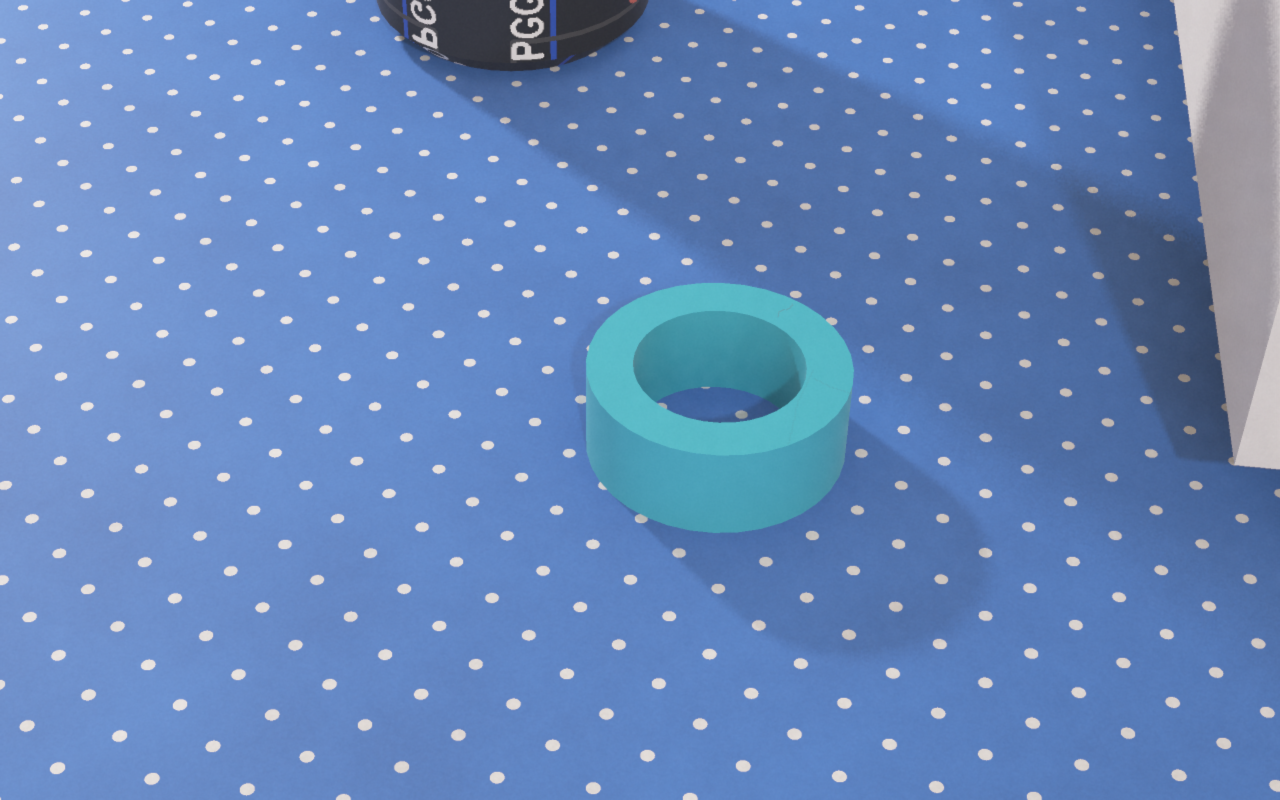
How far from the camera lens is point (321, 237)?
44.8 cm

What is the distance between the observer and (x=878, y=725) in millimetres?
349

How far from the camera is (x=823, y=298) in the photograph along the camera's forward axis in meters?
0.435

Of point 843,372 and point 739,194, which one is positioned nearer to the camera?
point 843,372

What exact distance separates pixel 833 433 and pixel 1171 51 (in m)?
0.183

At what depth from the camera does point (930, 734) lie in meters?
0.348

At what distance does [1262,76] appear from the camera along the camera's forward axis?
0.377 metres

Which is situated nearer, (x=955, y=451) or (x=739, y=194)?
(x=955, y=451)

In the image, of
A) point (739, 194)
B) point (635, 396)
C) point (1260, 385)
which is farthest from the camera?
point (739, 194)

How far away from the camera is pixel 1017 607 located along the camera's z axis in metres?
0.370

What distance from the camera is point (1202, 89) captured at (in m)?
0.439

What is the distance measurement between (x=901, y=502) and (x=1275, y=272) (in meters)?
0.080

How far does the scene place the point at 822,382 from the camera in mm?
385

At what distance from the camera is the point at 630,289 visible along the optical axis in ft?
1.430

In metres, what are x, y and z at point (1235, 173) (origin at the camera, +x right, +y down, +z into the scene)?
(0.111, -0.042, 0.394)

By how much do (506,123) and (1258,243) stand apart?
18.3 cm

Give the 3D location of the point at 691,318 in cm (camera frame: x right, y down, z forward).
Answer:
(1.0, -1.5, 40.1)

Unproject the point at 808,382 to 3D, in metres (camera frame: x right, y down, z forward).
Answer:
(0.031, -0.003, 0.385)

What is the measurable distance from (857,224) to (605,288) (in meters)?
0.059

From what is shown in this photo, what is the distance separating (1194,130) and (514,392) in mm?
155

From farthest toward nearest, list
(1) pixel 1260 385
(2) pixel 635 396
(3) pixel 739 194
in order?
(3) pixel 739 194
(2) pixel 635 396
(1) pixel 1260 385

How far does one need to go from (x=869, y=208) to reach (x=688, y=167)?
42 millimetres
